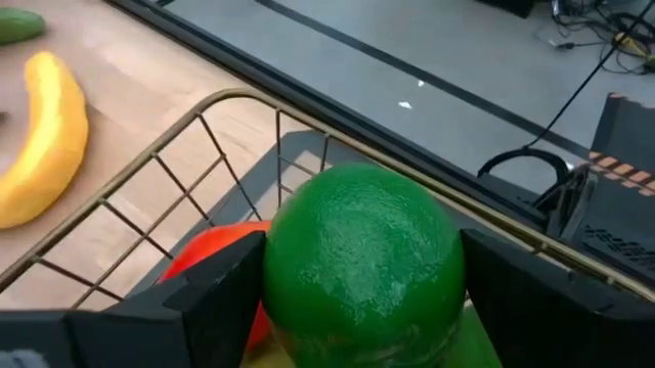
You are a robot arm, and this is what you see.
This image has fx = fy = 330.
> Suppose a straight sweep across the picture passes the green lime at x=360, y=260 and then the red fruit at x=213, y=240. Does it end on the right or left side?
left
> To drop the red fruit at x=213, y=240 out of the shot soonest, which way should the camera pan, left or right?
right
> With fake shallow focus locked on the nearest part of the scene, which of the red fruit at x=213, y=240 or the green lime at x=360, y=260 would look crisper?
the green lime
